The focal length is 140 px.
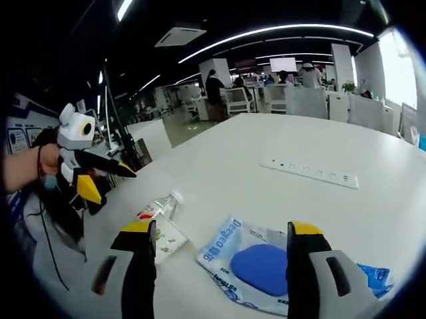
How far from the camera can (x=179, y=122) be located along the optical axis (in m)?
4.951

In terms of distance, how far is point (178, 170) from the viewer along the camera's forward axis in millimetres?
481

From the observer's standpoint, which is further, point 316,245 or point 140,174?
point 140,174

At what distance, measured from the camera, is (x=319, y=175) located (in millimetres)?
303

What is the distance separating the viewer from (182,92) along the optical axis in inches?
207.04

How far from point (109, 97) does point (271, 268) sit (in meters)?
0.770

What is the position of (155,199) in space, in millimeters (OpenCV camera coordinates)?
(-186, 110, 370)

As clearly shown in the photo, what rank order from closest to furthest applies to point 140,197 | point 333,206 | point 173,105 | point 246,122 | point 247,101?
point 333,206 < point 140,197 < point 246,122 < point 247,101 < point 173,105

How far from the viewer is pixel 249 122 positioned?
806mm

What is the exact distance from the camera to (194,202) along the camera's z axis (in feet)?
1.089

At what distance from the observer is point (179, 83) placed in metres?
5.084

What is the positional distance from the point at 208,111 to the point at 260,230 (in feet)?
13.347

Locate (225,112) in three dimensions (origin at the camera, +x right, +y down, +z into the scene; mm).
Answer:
(164, -1329, 3594)

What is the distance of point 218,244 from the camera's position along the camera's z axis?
0.672 ft

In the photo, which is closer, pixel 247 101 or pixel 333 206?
pixel 333 206

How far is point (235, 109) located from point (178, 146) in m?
2.424

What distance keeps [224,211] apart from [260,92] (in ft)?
15.063
